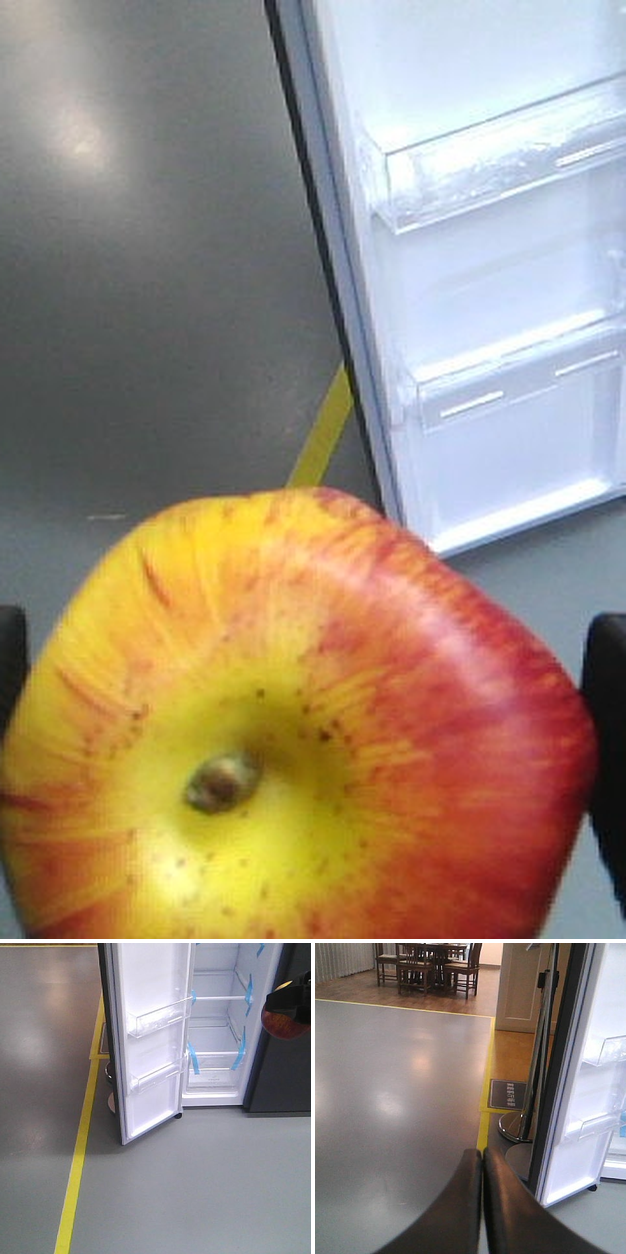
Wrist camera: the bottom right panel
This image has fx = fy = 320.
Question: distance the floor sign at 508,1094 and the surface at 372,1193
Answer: 116.7 centimetres

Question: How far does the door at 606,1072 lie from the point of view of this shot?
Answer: 106.6 centimetres

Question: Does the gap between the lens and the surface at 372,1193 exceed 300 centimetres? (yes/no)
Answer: No

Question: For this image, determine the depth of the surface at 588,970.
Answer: 82.9 centimetres

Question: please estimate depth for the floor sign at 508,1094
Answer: 223.0 centimetres

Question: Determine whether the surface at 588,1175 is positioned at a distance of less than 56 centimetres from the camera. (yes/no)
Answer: No

